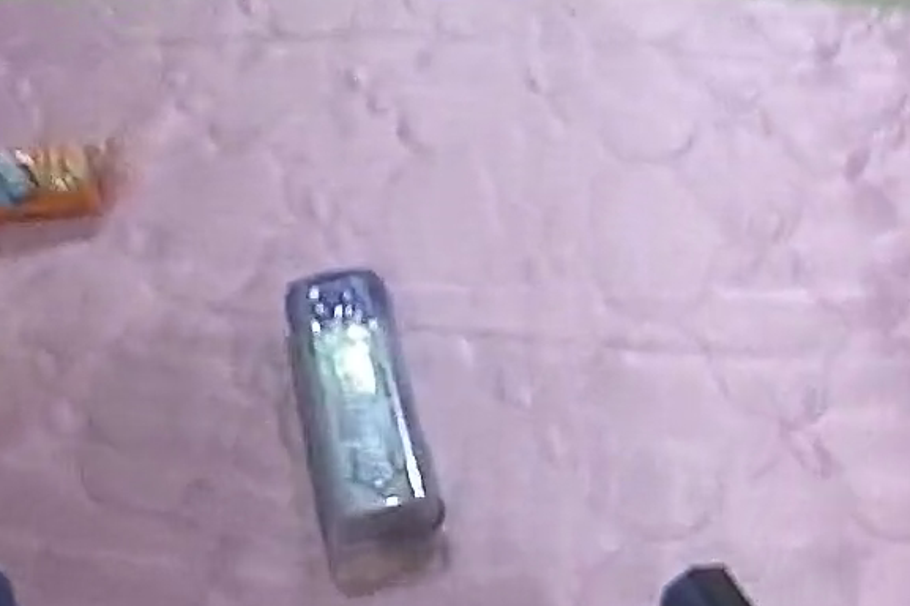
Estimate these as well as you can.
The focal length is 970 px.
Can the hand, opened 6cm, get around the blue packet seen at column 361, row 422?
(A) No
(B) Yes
(B) Yes
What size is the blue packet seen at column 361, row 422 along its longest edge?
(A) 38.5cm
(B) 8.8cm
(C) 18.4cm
(B) 8.8cm
